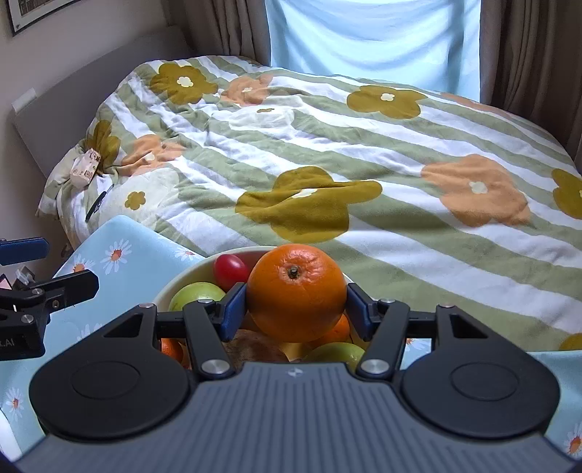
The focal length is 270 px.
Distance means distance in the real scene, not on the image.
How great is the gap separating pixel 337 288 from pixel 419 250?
0.387 metres

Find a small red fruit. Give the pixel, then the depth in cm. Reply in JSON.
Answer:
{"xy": [229, 269], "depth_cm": 21.5}

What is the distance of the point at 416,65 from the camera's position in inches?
41.24

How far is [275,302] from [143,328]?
0.061 m

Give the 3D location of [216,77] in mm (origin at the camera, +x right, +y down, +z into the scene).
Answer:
(-371, -702, 1135)

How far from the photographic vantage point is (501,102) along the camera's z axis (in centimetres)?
86.0

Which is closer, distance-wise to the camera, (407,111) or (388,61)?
(407,111)

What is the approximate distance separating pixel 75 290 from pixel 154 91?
113.4 cm

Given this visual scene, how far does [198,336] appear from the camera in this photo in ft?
0.234

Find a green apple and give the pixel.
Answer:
[194, 295]

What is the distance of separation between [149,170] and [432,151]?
0.822m

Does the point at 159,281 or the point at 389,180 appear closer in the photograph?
the point at 159,281

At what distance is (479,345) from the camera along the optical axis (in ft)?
0.182

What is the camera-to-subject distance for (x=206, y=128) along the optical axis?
897mm

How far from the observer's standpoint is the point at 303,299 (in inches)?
4.58

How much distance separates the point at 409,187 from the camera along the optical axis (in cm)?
53.9

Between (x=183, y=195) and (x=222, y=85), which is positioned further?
(x=222, y=85)

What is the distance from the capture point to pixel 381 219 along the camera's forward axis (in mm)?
494

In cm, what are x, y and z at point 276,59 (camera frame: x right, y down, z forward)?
(-9.9, -95.9, 137.5)
